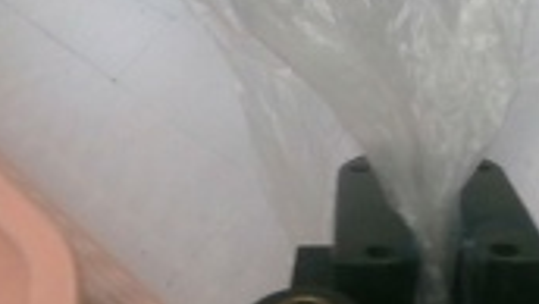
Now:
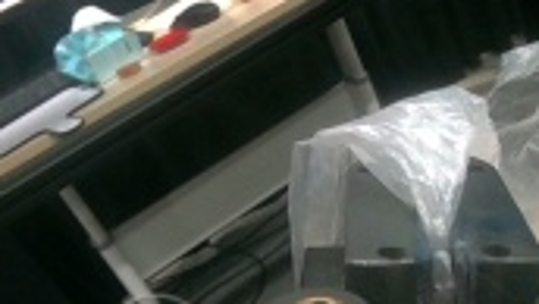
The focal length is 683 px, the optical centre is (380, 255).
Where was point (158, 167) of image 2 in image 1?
out of view
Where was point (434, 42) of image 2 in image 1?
out of view
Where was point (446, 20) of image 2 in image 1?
out of view
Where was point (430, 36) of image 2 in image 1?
out of view
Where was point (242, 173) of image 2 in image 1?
out of view
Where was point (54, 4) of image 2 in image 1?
out of view
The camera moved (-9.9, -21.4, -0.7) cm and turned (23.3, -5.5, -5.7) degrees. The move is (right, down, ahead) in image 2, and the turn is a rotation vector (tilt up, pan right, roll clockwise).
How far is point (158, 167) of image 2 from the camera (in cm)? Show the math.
Match in image 1: out of view, so can't triangulate
Depth by eye ≈ 157.7 cm
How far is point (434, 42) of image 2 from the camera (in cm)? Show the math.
Match in image 1: out of view, so can't triangulate
Depth by eye ≈ 226.1 cm
